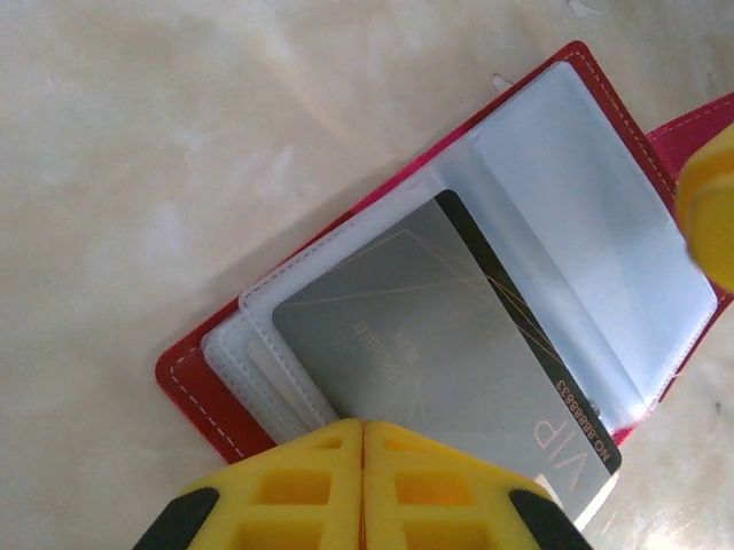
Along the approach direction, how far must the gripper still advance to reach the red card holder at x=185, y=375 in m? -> ~0.006 m
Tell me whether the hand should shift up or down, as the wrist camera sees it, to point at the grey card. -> up
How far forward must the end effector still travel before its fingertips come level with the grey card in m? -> ~0.017 m
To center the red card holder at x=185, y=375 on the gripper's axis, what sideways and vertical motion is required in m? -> left by 0.037 m, then up by 0.013 m
